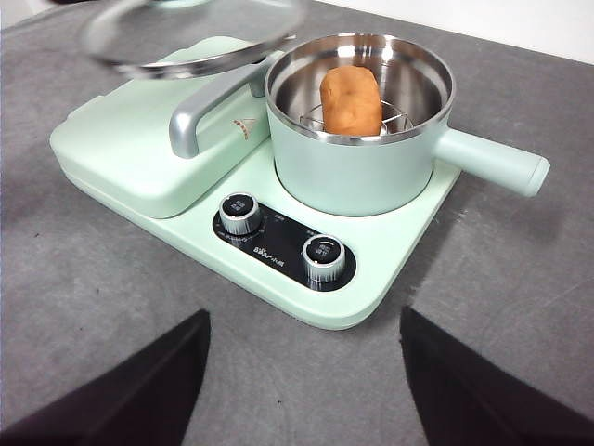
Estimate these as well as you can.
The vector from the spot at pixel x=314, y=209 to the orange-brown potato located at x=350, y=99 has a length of 0.098 metres.
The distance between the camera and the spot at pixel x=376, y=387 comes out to 0.324 metres.
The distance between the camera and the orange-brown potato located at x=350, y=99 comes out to 0.342 metres.
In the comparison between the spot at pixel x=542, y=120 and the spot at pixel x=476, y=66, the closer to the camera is the spot at pixel x=542, y=120.
